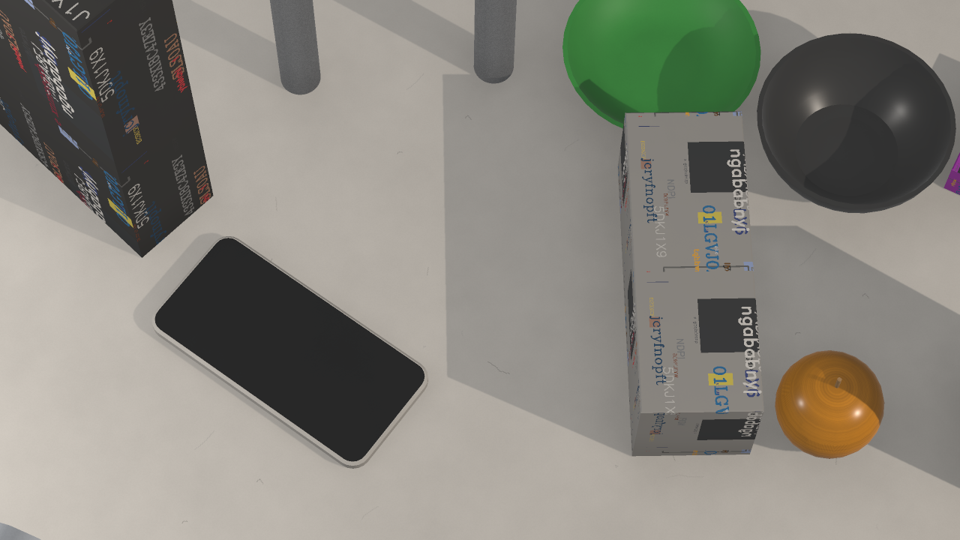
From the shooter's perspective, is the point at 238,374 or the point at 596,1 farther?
the point at 596,1

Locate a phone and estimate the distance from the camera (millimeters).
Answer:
(290, 352), 1388 millimeters

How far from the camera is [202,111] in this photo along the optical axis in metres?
1.464

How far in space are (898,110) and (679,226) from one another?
0.625 feet

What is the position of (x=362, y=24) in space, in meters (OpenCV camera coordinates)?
(-0.075, -0.156, 1.491)

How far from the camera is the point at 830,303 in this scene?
1.414 m

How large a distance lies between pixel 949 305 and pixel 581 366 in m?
0.226

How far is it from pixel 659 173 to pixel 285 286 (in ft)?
0.767

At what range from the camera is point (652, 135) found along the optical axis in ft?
4.524

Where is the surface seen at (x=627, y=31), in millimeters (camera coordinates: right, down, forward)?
(93, -151, 1486)

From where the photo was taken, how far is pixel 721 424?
1327 mm

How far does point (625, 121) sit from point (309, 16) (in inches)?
7.77

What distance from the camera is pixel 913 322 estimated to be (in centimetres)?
140.9

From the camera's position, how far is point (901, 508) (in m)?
1.360

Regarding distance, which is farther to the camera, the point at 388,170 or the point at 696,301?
the point at 388,170

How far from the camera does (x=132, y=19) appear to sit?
1.210m

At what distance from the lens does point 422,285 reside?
55.74 inches
